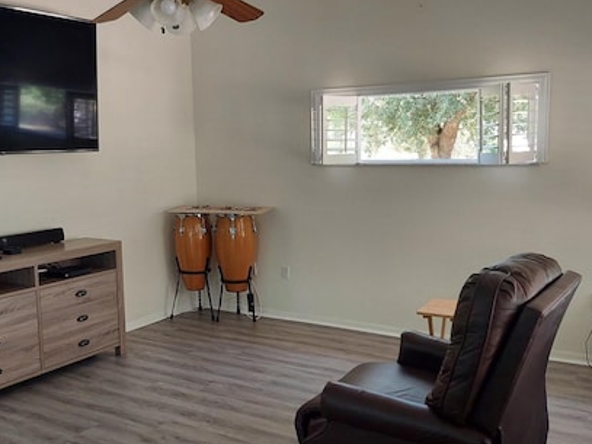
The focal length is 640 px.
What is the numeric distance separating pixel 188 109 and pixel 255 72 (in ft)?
2.46

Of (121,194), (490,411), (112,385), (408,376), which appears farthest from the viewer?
(121,194)

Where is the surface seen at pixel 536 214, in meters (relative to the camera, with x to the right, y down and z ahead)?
(1.65, -0.05, 4.49)

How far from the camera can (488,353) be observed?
7.15 feet

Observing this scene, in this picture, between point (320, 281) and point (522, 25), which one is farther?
point (320, 281)

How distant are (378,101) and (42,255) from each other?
9.09 ft

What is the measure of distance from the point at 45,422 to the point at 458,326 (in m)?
2.46

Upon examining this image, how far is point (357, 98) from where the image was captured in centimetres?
511

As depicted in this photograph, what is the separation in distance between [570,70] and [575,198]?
843 mm

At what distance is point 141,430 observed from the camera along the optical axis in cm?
341

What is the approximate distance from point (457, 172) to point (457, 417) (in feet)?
9.15

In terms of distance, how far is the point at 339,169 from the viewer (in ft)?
17.1

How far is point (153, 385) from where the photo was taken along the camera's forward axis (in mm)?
4066

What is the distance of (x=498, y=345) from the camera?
219 cm

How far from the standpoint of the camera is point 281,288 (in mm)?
5623

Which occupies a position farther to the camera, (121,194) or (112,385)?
(121,194)

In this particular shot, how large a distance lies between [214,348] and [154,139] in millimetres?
1910

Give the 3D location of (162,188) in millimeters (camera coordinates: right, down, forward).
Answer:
(-1185, -296, 5576)

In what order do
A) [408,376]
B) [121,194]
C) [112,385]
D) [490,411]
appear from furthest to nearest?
[121,194] > [112,385] > [408,376] > [490,411]

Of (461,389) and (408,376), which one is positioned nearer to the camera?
(461,389)

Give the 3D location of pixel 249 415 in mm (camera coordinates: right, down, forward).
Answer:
(-267, 1101, 3601)

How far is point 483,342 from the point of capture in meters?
2.17

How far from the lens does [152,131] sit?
545cm
